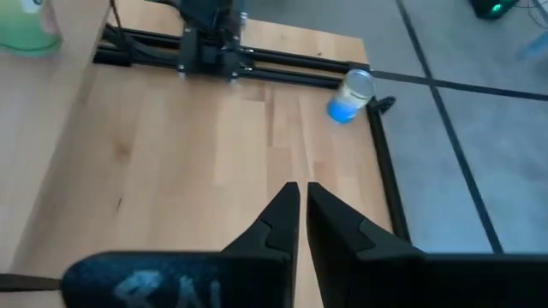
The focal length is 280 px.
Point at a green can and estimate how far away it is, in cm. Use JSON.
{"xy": [31, 38], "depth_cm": 31.4}
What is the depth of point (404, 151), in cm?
169.7
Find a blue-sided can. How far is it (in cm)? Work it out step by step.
Pixel: (354, 94)
Endpoints: (337, 120), (367, 73)
Span in pixels = sqrt((367 - 337)**2 + (120 - 73)**2) = 56 px
Physical span ~ 11.3 cm
Distance = focal length * physical span / span in pixels = 280 * 11.3 / 56 = 56.5 cm
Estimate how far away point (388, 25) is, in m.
2.330
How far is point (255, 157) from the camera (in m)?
0.526
